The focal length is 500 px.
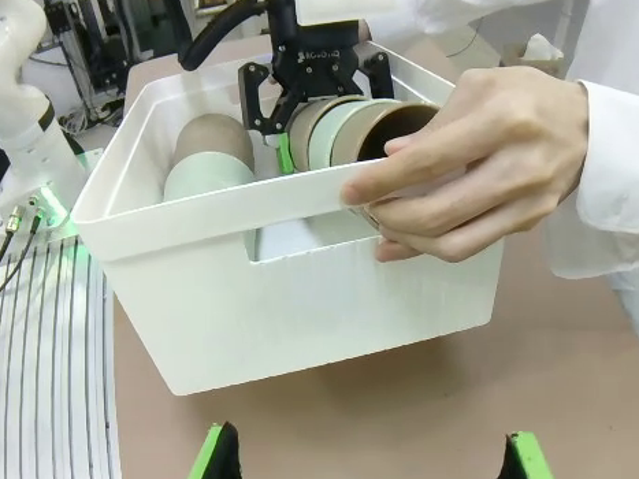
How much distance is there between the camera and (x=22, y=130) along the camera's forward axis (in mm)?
713

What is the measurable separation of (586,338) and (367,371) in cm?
25.9

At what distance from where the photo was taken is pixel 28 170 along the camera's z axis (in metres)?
0.774

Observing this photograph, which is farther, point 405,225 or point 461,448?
point 461,448

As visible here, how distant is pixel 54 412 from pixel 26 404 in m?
0.057

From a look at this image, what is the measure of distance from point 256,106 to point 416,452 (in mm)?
357

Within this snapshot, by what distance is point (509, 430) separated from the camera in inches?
17.53

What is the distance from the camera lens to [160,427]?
469mm

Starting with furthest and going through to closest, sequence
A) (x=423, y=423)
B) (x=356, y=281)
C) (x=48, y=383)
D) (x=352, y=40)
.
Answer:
(x=48, y=383) → (x=423, y=423) → (x=352, y=40) → (x=356, y=281)

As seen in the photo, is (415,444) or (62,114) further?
(62,114)

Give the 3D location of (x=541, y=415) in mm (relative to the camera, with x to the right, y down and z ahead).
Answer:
(230, 179, 452)

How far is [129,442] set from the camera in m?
0.458

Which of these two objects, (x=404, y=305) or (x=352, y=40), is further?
(x=352, y=40)

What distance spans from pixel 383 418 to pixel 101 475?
0.397m

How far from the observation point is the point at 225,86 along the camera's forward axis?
0.528 m

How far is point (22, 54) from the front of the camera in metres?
0.644

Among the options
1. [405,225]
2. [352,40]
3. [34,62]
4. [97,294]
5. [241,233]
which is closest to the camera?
[405,225]

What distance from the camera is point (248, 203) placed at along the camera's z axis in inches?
10.70

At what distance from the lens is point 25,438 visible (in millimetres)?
596

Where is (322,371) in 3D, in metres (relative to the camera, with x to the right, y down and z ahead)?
(0.002, 0.138, 0.503)

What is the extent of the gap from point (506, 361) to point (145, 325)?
37.4 cm

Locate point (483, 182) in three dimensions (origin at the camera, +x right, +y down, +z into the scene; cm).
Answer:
(7.5, -2.7, 21.6)

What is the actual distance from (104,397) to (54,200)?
0.392 meters
